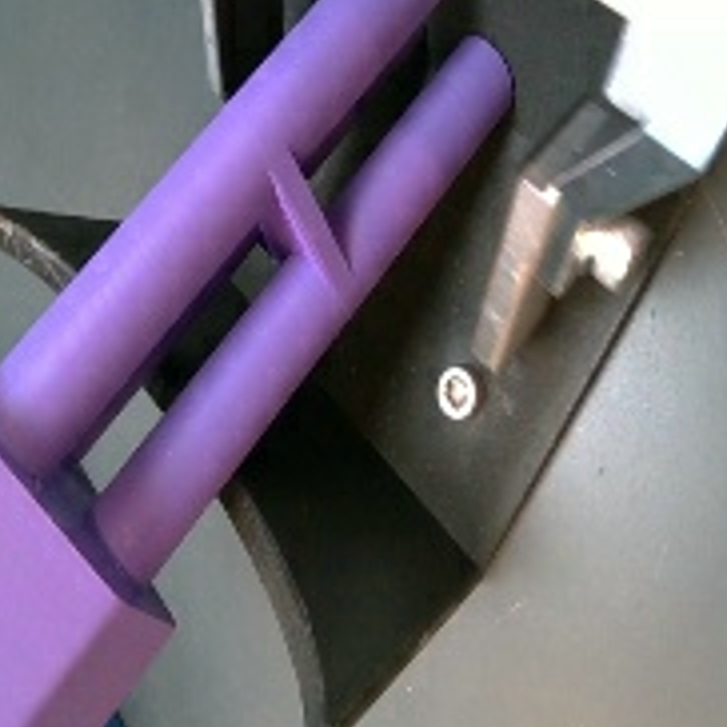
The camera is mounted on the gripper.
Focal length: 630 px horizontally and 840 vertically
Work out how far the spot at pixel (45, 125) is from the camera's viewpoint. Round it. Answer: Approx. 0.25 m
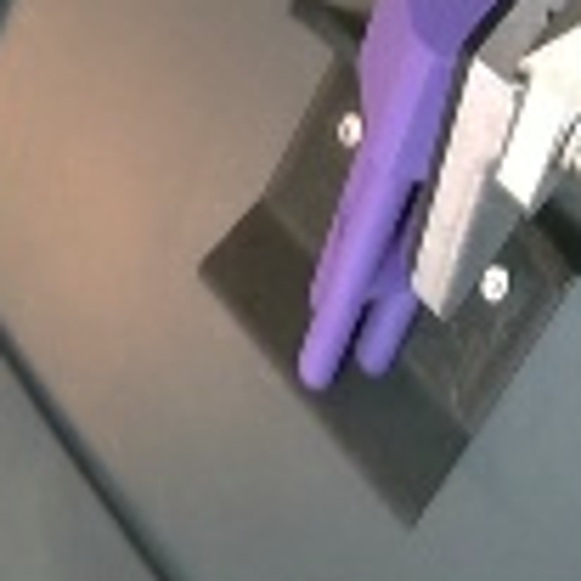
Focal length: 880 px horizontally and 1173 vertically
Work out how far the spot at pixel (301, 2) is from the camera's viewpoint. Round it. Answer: Approx. 0.31 m
